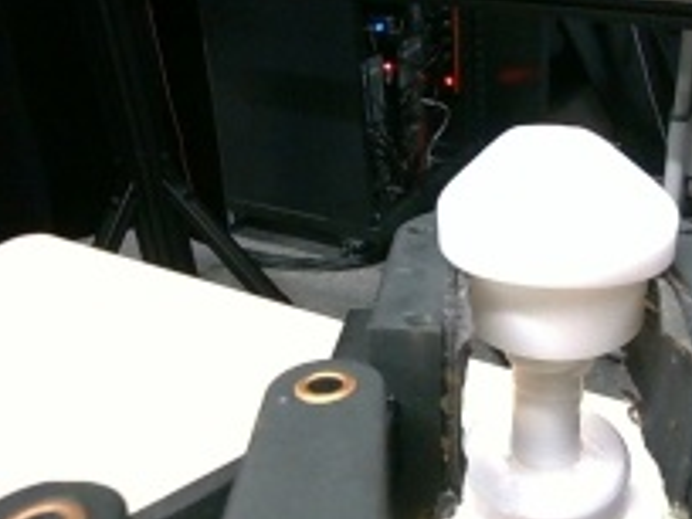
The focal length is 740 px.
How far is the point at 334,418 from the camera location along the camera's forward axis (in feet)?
0.22

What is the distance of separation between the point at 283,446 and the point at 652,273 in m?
0.05

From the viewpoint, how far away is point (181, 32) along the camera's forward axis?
61.03 inches

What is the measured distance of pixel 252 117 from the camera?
5.745ft

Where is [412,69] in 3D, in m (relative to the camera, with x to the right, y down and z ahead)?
(0.182, -0.514, 1.974)

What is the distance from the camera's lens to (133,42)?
1494mm

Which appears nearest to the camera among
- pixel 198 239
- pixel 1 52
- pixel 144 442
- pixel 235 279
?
pixel 144 442

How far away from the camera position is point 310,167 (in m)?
1.75

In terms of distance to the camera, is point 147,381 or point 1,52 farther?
point 1,52

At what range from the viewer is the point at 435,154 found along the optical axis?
2.11 m

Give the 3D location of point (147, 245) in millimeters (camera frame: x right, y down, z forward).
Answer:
(-422, -33, 1726)

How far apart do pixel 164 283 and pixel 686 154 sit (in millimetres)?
1269

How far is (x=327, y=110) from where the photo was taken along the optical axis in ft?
5.41

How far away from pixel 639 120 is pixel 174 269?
1.21 meters

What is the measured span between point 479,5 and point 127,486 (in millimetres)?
820

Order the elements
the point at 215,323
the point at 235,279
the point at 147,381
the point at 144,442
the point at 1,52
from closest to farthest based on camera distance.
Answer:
the point at 144,442 → the point at 147,381 → the point at 215,323 → the point at 1,52 → the point at 235,279

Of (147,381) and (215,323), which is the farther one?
(215,323)

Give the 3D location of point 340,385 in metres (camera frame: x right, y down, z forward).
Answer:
(0.000, 0.012, 0.074)

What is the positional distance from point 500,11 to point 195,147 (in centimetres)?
86.2

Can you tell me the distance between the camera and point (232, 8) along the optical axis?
162.6cm

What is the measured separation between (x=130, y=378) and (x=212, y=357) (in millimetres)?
51

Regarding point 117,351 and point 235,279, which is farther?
point 235,279

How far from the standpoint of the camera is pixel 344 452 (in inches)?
2.48
